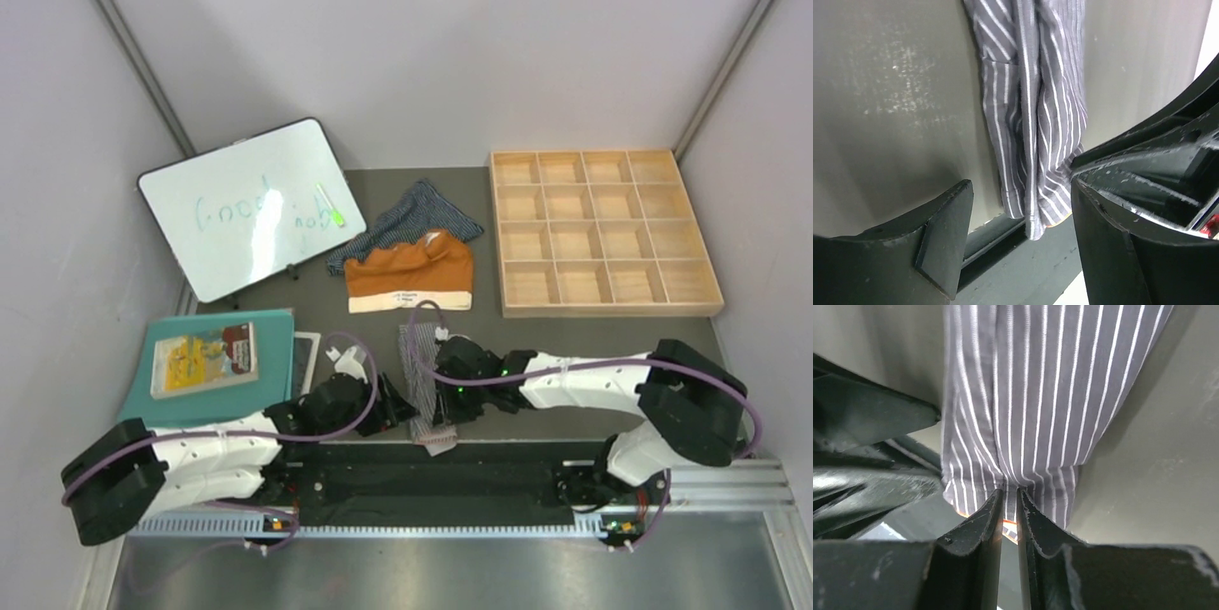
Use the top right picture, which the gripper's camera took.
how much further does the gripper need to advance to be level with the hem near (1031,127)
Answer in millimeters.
22 millimeters
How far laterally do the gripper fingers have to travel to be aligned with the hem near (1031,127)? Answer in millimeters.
6 millimeters right
